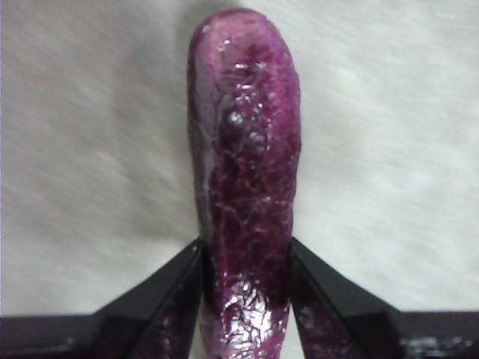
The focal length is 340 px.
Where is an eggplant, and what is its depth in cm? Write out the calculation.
Pixel: (243, 165)
Endpoints: (194, 183), (296, 183)
Size in pixels = 296 - 194 = 102 px
Actual size ≈ 3.3 cm
Depth = focal length · actual size / size in pixels = 340 · 3.3 / 102 = 11.0 cm
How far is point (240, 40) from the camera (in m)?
0.099
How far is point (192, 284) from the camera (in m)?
0.107
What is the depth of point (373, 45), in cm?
15.7
